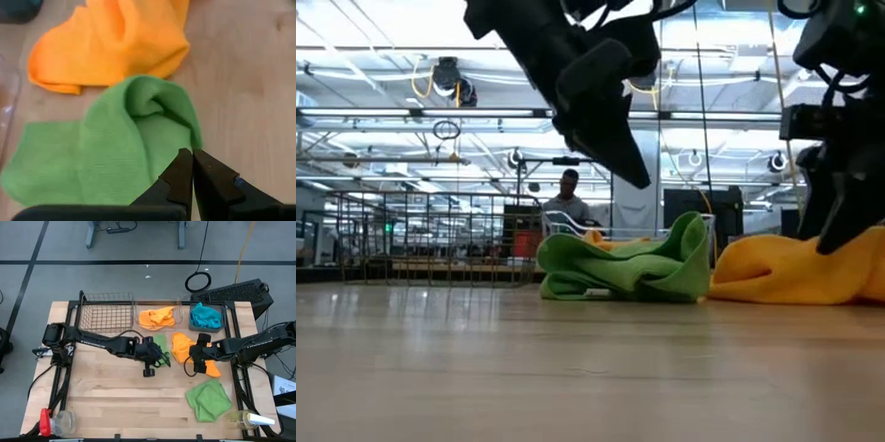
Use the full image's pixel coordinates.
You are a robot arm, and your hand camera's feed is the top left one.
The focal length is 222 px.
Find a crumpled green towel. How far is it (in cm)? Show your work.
Location: (108, 149)
Edge pixels: (10, 196), (194, 110)
Apparent span = √((194 − 10)² + (196 − 110)²) = 203 px
Physical span ≈ 15.6 cm
Depth = focal length × physical span / apparent span = 222 × 15.6 / 203 = 17.1 cm
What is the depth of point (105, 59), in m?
0.215
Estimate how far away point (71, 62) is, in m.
0.234
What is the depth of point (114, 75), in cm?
21.7
